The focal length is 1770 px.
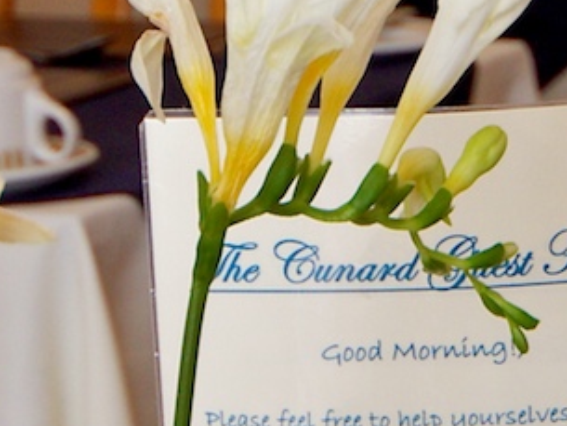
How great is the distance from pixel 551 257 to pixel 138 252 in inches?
19.5

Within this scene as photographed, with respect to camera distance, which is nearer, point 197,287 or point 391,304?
point 197,287

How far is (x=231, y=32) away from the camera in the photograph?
0.38 m

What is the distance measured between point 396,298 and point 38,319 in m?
0.45

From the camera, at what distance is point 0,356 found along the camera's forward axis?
37.0 inches

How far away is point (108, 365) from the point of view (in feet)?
3.01

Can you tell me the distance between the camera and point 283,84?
378 millimetres

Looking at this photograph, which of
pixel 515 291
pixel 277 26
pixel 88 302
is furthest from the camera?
pixel 88 302

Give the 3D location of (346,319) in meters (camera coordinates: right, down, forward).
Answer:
(0.02, 0.03, 0.52)

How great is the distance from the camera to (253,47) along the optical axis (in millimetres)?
373

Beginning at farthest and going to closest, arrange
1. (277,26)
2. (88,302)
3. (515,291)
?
1. (88,302)
2. (515,291)
3. (277,26)

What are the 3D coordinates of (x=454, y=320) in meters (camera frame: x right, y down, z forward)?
(0.05, 0.03, 0.52)

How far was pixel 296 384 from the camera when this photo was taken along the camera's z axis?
1.69 ft

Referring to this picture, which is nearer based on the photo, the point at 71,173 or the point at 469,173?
the point at 469,173

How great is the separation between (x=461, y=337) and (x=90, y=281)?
429mm

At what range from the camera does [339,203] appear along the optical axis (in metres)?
0.51

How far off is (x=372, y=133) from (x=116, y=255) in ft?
1.55

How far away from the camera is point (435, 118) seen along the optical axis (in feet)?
1.65

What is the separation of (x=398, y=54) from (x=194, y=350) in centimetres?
108

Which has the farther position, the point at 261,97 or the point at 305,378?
the point at 305,378

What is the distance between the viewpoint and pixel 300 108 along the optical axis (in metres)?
0.41

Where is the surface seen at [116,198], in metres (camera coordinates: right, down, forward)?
(-0.09, -0.01, 0.98)

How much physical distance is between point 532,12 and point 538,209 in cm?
129
